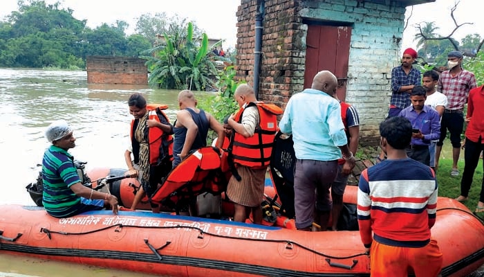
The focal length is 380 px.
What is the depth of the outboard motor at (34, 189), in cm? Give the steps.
Opposite edges: (39, 171), (40, 206)
True size ≈ 36.7 cm
Size in pixels = sqrt((40 - 39)^2 + (206 - 171)^2) = 35 px
Depth = focal length * true size / size in pixels = 380 * 36.7 / 35 = 398.5 cm
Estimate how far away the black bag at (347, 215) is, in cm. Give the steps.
Opposite edges: (347, 203), (347, 230)
True size ≈ 27.5 cm
Size in pixels = 230 - 203 = 27 px
Depth = focal length * true size / size in pixels = 380 * 27.5 / 27 = 387.0 cm
